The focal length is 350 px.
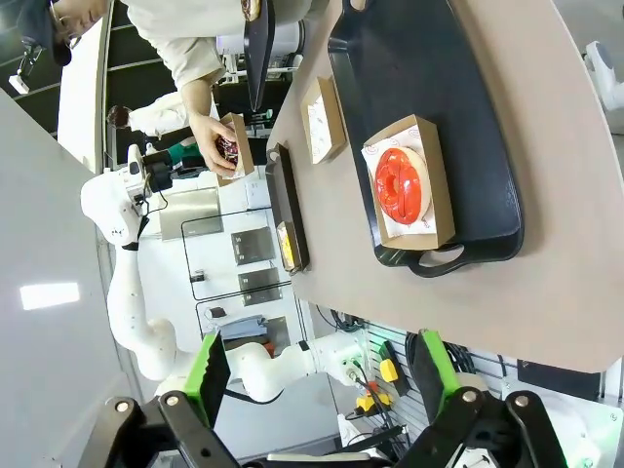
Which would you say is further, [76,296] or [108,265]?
[108,265]

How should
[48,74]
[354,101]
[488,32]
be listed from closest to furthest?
1. [488,32]
2. [354,101]
3. [48,74]

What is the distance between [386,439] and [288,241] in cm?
61.1

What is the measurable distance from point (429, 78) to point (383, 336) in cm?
74.3

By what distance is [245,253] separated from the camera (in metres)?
4.386

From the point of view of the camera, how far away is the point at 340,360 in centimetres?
107.1

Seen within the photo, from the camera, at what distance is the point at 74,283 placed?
2.848 metres

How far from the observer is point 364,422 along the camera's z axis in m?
1.086

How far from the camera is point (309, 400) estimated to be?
4213 millimetres

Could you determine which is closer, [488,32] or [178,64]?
[488,32]

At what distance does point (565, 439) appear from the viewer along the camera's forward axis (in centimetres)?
32.1

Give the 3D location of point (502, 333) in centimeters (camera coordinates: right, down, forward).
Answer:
(19.1, 9.5, 32.1)

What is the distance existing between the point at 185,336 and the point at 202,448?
14.667 feet

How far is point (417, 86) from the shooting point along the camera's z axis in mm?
373

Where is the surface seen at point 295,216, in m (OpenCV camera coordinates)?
(-0.058, -0.071, 0.993)

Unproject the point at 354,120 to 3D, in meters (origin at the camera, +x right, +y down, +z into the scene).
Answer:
(0.058, -0.186, 0.519)

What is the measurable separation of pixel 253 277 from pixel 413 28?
4190 millimetres

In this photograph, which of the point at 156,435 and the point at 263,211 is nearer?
the point at 156,435

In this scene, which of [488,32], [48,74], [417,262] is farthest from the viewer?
[48,74]

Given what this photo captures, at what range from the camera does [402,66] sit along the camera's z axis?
0.392m

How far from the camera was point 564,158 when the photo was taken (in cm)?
22.2

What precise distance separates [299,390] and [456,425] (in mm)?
4517

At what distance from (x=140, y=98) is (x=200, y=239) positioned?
6.473 ft
